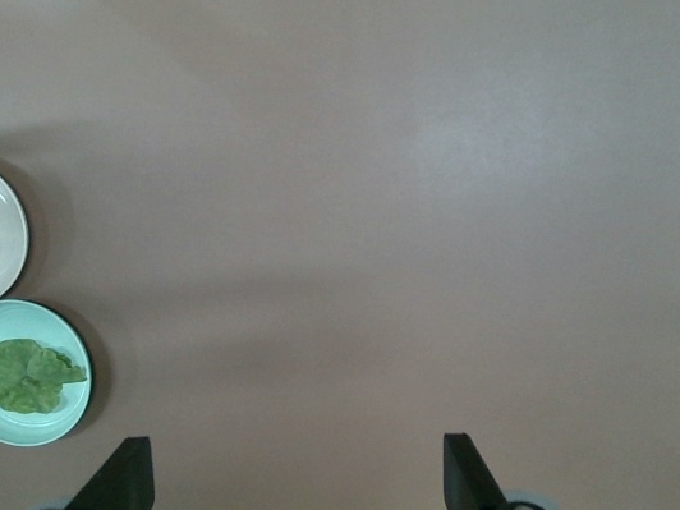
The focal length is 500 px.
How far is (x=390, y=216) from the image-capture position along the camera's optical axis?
59.6 centimetres

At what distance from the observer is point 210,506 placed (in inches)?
25.80

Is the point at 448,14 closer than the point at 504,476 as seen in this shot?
Yes

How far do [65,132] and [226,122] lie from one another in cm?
20.6

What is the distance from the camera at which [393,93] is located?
0.579m

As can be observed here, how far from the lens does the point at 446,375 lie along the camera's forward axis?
61.4cm

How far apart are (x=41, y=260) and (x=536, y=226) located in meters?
0.621

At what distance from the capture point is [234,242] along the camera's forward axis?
61.2cm

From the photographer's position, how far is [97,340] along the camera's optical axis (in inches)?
25.12

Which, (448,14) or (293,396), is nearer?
(448,14)

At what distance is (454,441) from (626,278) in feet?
1.776

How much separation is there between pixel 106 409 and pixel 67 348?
0.098 metres

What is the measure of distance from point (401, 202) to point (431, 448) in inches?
12.29

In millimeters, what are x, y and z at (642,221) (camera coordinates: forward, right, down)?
(578, 352, -39)

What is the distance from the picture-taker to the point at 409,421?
62.4cm

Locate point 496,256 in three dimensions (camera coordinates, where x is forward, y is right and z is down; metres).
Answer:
(0.593, 0.187, 0.002)

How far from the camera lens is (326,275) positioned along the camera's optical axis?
0.609m

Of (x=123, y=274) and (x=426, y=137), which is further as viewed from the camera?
(x=123, y=274)

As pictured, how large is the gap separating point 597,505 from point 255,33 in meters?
0.718

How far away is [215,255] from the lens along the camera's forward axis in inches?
24.21

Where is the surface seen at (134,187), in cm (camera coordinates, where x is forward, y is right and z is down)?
(61.1, -25.6, -8.4)
